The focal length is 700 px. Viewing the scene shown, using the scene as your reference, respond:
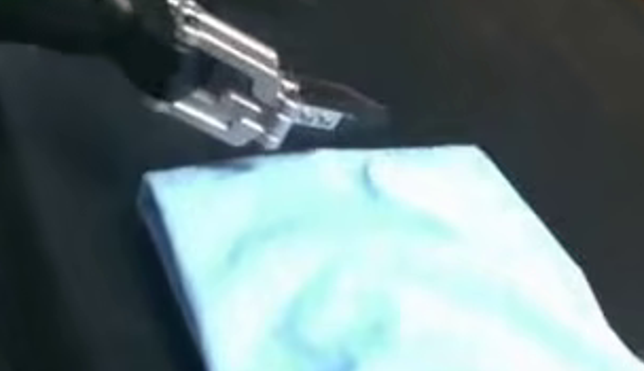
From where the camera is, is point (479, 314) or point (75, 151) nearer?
point (479, 314)

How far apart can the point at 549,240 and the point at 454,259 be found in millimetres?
64

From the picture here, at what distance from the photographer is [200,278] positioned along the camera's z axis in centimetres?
27.7

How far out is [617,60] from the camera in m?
0.56

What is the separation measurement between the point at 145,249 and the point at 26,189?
0.06 m

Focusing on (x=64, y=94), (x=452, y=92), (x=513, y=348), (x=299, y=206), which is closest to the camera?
(x=513, y=348)

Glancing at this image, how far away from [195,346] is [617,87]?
39.8 centimetres

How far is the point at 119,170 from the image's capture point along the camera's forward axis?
0.35 m

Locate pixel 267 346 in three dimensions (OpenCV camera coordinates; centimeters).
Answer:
(-2.0, 6.2, 26.9)

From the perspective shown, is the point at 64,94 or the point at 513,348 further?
the point at 64,94

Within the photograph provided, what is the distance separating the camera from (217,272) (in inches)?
11.04

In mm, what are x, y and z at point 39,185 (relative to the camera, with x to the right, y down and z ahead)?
(-125, 1, 329)

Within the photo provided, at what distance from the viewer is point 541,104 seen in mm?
481

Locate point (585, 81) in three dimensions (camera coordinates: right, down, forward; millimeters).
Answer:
(202, -79, 519)

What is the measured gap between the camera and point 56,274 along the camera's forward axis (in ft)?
0.96

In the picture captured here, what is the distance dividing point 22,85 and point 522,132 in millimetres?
292

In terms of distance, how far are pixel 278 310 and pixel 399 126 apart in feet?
0.61

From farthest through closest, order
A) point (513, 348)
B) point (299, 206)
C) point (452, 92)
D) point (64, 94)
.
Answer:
1. point (452, 92)
2. point (64, 94)
3. point (299, 206)
4. point (513, 348)

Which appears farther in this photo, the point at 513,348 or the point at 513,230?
the point at 513,230

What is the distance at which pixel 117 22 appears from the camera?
268 millimetres

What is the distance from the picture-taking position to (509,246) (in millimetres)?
320

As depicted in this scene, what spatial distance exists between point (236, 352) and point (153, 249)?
0.231 feet

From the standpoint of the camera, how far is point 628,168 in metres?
0.44
